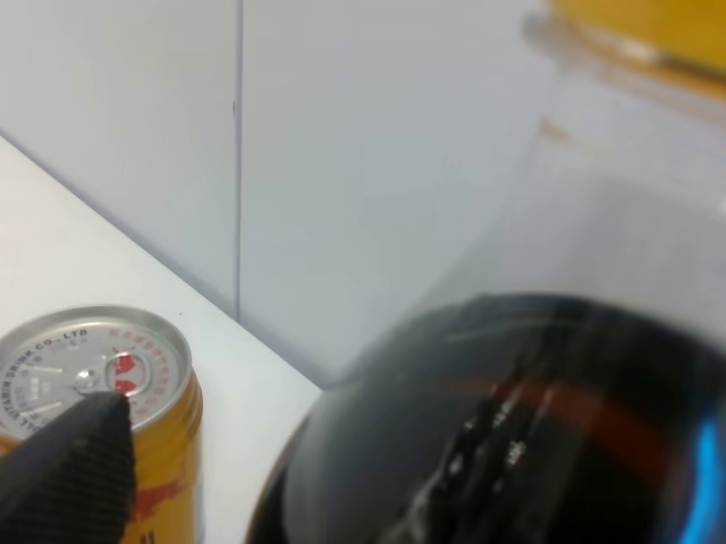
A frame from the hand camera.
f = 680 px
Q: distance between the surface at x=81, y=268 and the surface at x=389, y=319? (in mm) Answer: approx 203 millimeters
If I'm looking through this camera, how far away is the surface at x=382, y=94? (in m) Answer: Close to 0.249 meters.
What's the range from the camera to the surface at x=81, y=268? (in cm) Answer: About 39.8 centimeters from the camera.
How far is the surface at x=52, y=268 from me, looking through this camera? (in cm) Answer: I'd estimate 39.4 centimeters.
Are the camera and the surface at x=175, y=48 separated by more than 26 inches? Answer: no
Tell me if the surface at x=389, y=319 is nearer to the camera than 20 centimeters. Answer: no
